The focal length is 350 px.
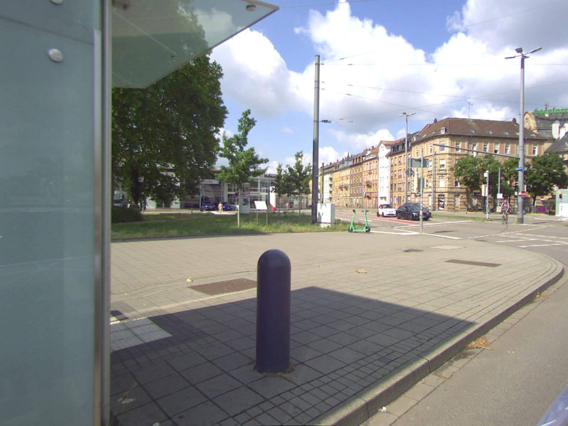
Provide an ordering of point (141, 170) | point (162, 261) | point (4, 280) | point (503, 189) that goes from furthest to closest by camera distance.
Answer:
point (503, 189)
point (141, 170)
point (162, 261)
point (4, 280)

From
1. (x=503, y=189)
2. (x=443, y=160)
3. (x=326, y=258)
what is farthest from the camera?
(x=443, y=160)

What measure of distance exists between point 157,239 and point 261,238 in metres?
3.75

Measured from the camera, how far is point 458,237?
57.2ft

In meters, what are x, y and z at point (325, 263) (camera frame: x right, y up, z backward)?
(1.06, -1.25, -9.10)

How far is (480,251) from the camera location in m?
11.4

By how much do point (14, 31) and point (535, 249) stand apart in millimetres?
14618

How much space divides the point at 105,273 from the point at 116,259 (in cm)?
157

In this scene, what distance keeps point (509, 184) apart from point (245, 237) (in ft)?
222

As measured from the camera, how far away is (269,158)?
18.2 meters

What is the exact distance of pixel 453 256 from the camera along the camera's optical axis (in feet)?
32.6

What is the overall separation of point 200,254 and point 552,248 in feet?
42.0

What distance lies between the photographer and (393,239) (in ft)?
50.1

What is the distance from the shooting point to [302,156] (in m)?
29.4

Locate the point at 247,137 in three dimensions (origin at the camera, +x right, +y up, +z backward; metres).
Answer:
(-1.88, 3.81, -18.55)

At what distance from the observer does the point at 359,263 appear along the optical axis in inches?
349

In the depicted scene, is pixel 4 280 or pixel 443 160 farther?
pixel 443 160

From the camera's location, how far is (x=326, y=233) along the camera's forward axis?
54.8 feet

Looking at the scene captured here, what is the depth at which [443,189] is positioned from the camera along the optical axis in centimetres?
7142

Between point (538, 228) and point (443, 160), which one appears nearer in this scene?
point (538, 228)

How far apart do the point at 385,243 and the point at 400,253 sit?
270 centimetres

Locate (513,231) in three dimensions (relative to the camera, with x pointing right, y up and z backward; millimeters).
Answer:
(13706, -1094, -20592)

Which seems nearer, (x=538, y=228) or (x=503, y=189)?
(x=538, y=228)
